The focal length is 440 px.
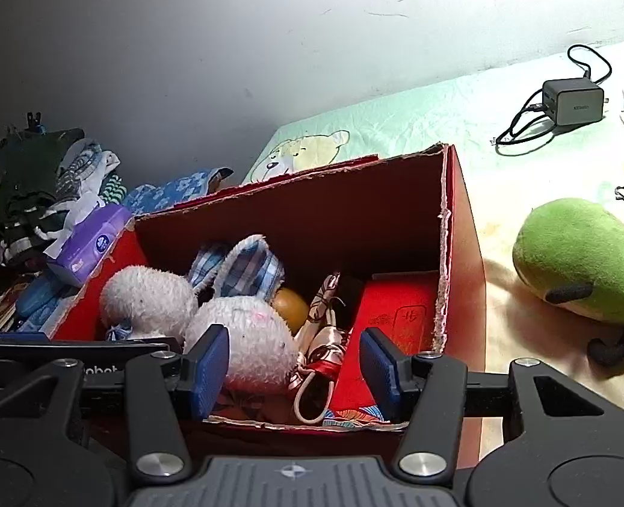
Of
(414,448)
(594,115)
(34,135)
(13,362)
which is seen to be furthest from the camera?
(34,135)

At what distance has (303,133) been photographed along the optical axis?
2.309 feet

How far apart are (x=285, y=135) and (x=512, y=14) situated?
416mm

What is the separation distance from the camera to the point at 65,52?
76.5 centimetres

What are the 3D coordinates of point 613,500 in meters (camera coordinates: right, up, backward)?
(0.041, -0.034, -0.044)

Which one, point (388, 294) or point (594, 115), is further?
point (594, 115)

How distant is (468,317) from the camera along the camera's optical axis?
0.749 feet

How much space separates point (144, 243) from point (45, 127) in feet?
2.537

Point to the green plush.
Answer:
(601, 272)

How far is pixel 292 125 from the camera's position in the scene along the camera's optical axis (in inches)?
29.52

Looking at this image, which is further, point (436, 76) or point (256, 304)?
point (436, 76)

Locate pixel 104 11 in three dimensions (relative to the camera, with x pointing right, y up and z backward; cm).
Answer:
(-38.6, 44.5, -68.2)

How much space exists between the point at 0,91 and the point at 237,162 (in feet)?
2.236

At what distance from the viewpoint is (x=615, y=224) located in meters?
0.239

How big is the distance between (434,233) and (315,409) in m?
0.144

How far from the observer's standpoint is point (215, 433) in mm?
188

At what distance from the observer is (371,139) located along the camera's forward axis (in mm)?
592

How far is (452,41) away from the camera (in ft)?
1.945
